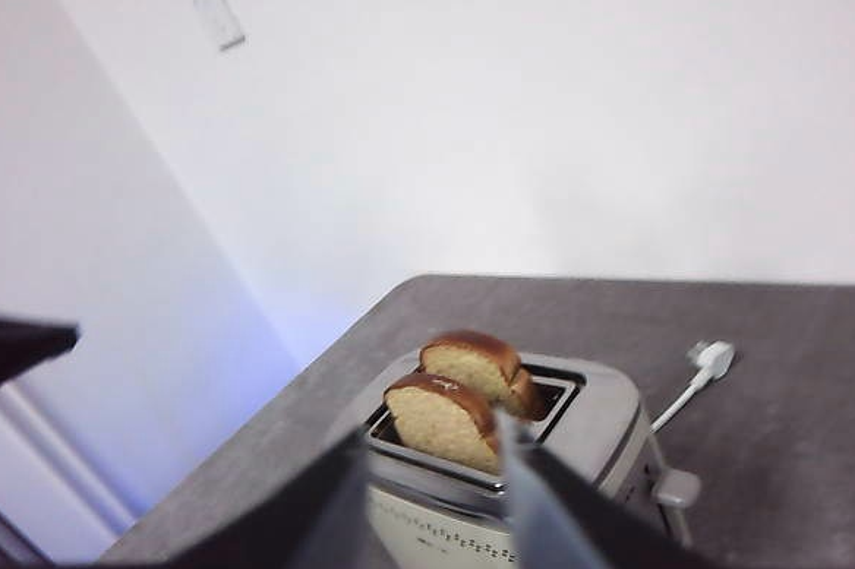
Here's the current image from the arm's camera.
gap fingertips the brown-crusted bread slice near column 442, row 417 - 346mm
the toaster offset from fingertips along pointing direction - 251mm
Wrist image vertical direction from the gripper's centerline for the toaster - down
